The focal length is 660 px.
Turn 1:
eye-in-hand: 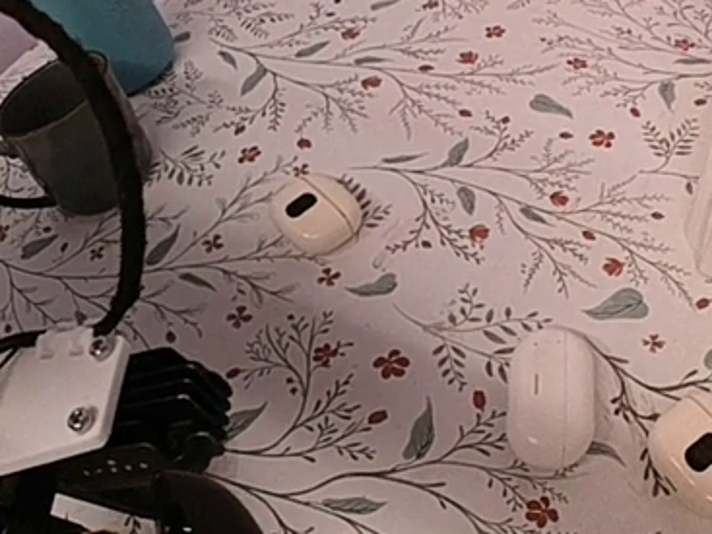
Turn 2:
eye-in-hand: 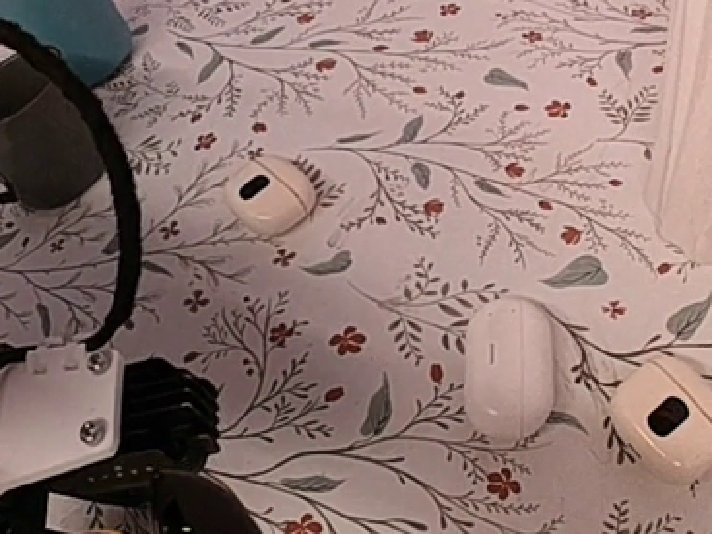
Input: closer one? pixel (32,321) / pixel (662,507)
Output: pixel (662,507)
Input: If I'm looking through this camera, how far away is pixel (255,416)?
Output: 12.2 inches
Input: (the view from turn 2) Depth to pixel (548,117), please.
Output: 15.4 inches
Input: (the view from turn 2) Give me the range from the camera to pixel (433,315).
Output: 12.8 inches
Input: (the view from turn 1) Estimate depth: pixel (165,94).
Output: 20.7 inches
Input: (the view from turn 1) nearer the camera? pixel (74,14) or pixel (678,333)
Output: pixel (678,333)
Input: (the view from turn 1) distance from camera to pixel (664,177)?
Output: 14.4 inches
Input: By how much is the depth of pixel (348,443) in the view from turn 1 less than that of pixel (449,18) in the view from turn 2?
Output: 6.7 inches
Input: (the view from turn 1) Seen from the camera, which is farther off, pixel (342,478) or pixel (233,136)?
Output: pixel (233,136)
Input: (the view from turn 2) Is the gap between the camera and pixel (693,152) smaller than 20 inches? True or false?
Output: true
